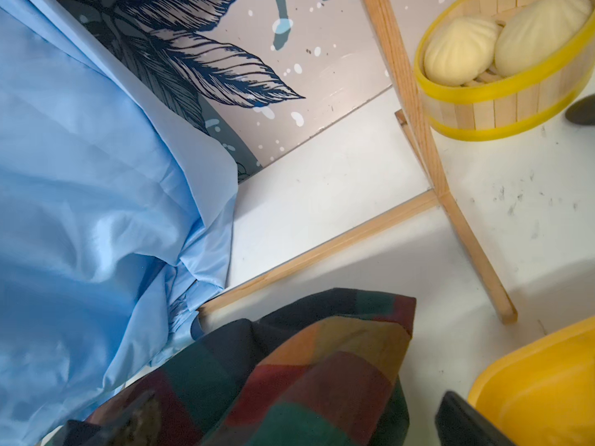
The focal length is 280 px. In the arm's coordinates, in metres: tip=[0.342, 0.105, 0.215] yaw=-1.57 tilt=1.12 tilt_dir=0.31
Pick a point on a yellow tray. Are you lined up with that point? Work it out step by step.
Yellow tray: at (535, 388)
Going straight down, the gripper lands at: (366, 416)
Offset right in the picture ≈ 0.086 m
Offset up in the picture ≈ 0.022 m
Picture right, in the arm's axes = (cos(yaw), sin(yaw)) = (cos(-1.57), sin(-1.57)) = (0.001, -1.000)
Picture up, in the arm's axes = (-sin(yaw), cos(yaw)) = (1.000, 0.001)
Move = offset right × picture right + offset up × picture up = 0.086 × (0.001, -1.000) + 0.022 × (1.000, 0.001) = (0.022, -0.086) m
Target = tip + move = (0.342, 0.105) + (0.022, -0.086) = (0.364, 0.019) m
Distance to move = √(0.022² + (-0.086)²) = 0.089 m
Lined up (within 0.02 m)? 0.089 ≥ 0.02, so no
